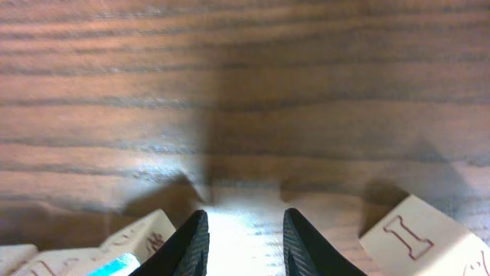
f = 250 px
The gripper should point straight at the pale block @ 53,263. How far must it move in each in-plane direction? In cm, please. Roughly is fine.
left 8 cm, then down 2 cm
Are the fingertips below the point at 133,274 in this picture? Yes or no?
no
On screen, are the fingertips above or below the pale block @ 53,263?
above
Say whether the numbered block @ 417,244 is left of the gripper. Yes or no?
no
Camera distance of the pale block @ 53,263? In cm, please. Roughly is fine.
10 cm
